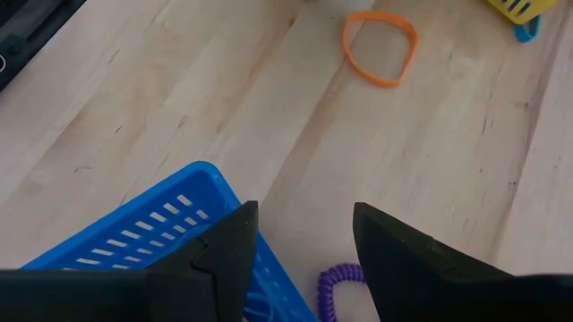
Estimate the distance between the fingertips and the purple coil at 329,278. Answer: approximately 0.074 m
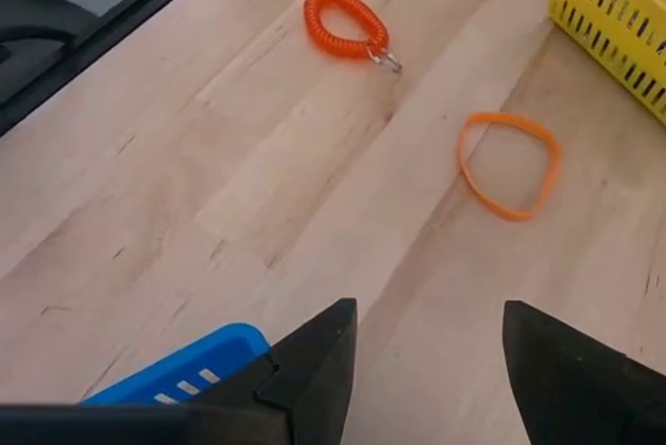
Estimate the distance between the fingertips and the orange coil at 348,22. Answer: approximately 0.217 m
